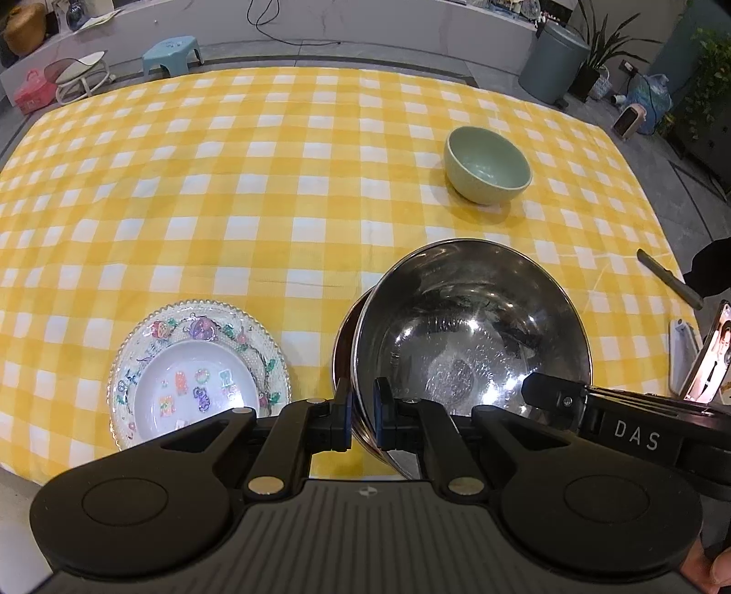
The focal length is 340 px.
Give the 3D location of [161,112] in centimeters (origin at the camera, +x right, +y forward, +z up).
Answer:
(-27.4, 34.6, 26.2)

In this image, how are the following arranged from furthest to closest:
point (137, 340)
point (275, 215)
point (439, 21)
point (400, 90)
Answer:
point (439, 21), point (400, 90), point (275, 215), point (137, 340)

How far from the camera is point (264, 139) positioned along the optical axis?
1.093 feet

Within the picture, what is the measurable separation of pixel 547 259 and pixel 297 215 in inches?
9.79

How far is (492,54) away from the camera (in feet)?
4.089

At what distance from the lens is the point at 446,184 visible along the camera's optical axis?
0.332 m

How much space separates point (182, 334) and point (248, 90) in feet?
1.137

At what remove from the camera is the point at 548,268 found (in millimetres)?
306

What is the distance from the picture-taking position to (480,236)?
12.19 inches

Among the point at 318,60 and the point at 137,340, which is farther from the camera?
the point at 318,60

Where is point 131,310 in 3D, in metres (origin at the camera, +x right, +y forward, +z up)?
(-0.194, 0.237, -0.003)

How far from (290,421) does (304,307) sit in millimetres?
174

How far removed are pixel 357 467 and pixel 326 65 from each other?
1.406 meters

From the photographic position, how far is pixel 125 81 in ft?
3.279

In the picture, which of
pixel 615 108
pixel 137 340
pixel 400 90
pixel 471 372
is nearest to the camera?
pixel 471 372

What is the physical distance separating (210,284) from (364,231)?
139 mm

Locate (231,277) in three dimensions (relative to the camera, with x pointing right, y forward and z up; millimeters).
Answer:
(-108, 262, 24)

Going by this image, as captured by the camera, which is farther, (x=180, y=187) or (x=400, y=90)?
(x=400, y=90)

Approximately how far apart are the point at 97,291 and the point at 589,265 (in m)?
0.497

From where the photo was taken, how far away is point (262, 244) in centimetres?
27.7

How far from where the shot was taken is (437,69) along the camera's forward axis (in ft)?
3.980

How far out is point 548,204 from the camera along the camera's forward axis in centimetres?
34.9

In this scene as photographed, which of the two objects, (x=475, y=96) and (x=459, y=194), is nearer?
(x=459, y=194)
